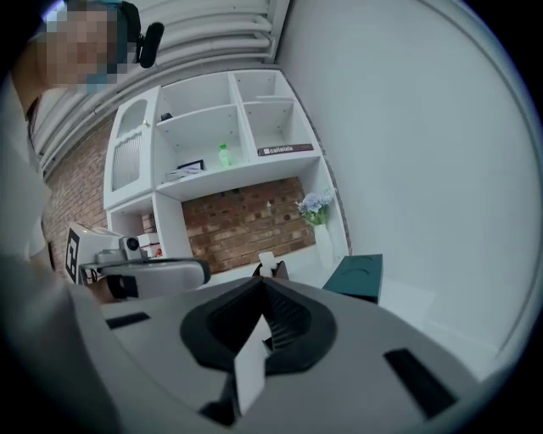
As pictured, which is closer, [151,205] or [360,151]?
[151,205]

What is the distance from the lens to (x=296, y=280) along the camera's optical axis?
0.534 meters

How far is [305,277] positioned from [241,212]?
0.491 metres

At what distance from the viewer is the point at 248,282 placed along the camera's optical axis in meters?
0.101

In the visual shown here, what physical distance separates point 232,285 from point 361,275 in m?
0.389

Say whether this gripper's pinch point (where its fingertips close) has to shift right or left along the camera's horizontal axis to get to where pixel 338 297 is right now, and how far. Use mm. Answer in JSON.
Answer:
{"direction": "right", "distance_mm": 54}

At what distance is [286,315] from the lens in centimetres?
7.5

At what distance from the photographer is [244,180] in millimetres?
602

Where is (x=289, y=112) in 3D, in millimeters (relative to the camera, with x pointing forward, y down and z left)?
(574, -562, -139)

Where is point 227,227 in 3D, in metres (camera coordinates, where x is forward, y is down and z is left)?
(0.730, 0.067, 0.211)

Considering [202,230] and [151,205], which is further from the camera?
[202,230]

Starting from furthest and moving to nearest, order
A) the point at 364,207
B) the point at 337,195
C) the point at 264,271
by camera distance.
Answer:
the point at 337,195 > the point at 364,207 > the point at 264,271

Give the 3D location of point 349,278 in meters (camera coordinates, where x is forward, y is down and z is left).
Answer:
(0.314, 0.184, -0.250)

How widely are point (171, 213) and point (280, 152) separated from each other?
53.7 centimetres

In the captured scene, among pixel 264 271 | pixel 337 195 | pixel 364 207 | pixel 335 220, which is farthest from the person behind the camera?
pixel 337 195

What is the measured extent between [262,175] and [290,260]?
0.479 m

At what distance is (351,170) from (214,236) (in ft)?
3.012

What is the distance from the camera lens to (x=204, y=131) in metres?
0.569

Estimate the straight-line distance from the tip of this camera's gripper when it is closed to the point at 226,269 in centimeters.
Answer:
69.3

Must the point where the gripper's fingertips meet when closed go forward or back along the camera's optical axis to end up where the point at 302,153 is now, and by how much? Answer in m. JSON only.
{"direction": "forward", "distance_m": 0.392}

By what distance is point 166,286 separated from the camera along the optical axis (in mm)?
81

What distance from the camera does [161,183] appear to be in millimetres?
447

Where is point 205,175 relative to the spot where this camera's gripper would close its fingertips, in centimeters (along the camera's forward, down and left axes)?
(32.6, -20.3, 20.5)

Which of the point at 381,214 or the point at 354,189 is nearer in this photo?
the point at 381,214

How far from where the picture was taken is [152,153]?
390 mm

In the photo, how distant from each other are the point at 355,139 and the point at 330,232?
542mm

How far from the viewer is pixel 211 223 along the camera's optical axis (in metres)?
0.718
